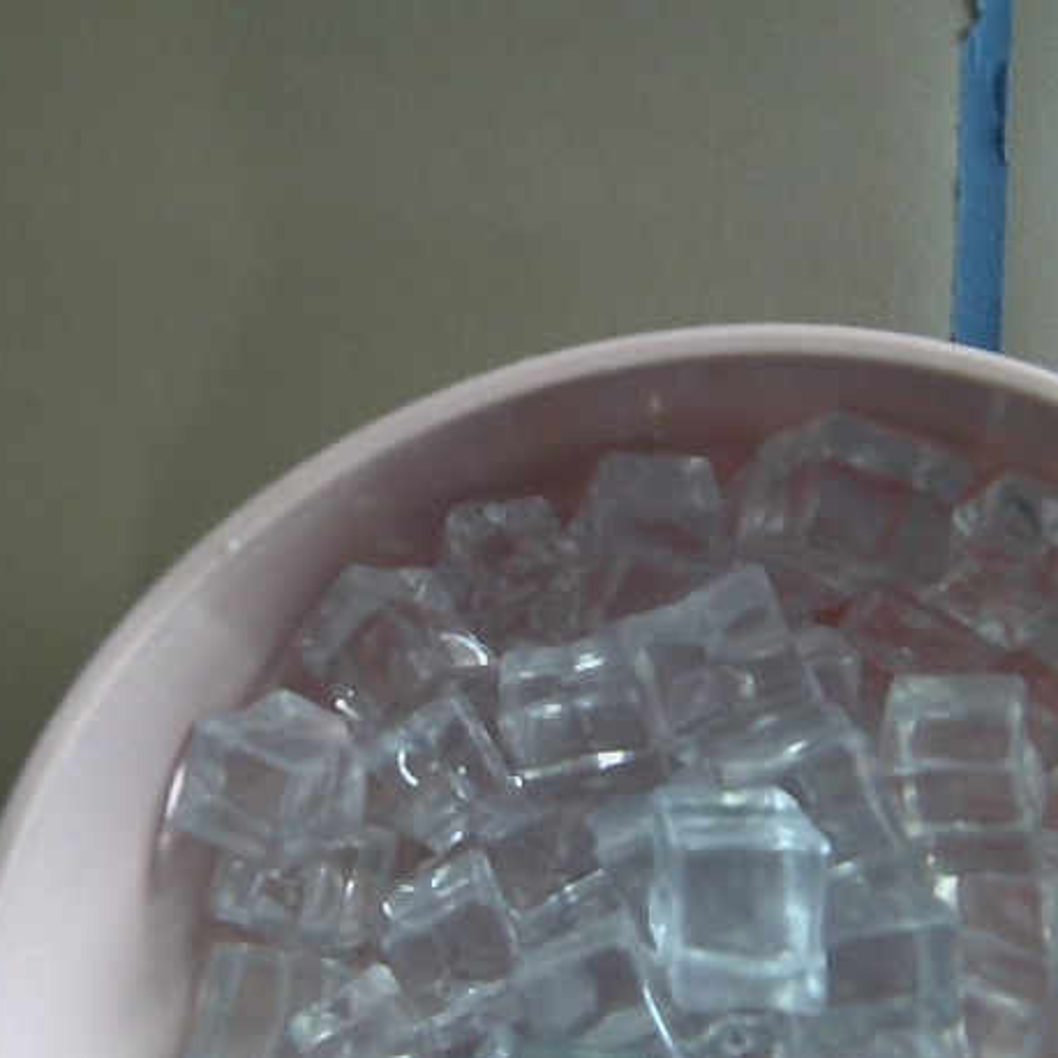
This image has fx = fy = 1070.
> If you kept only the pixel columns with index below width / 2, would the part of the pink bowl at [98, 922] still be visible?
yes
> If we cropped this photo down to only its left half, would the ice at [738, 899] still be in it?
no
